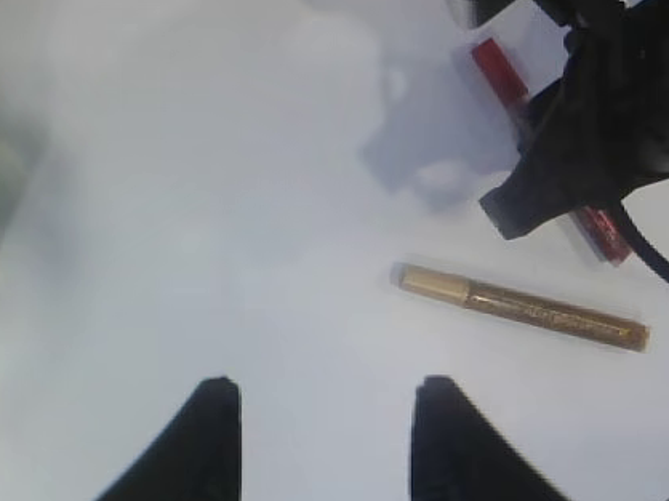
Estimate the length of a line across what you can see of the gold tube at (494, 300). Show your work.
True span: about 12.8 cm
Endpoints: (399, 277), (647, 339)
Span in pixels = sqrt((647 - 399)^2 + (339 - 277)^2) = 256 px
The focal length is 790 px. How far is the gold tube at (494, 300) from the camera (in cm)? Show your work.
Depth = focal length * true span / span in pixels = 790 * 12.8 / 256 = 39.5 cm
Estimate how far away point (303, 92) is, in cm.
38.3
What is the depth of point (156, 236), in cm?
37.2
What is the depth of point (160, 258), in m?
0.37
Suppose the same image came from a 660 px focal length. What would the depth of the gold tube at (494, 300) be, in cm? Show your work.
Depth = focal length * true span / span in pixels = 660 * 12.8 / 256 = 33.0 cm
